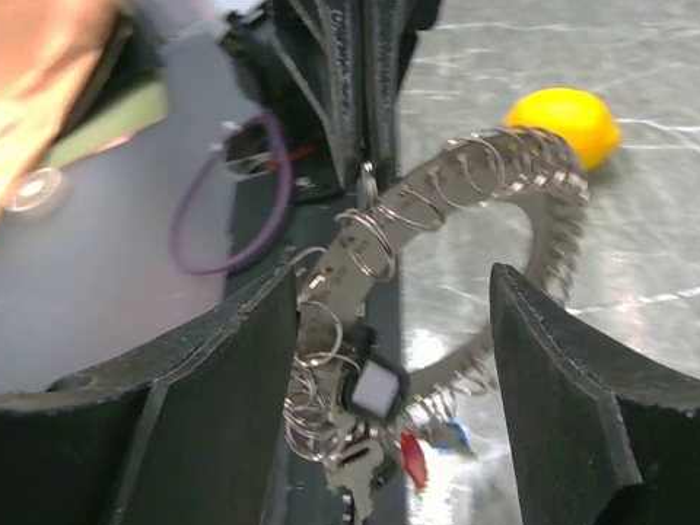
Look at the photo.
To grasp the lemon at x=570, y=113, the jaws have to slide right.
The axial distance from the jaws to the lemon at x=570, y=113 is 24.7 centimetres.
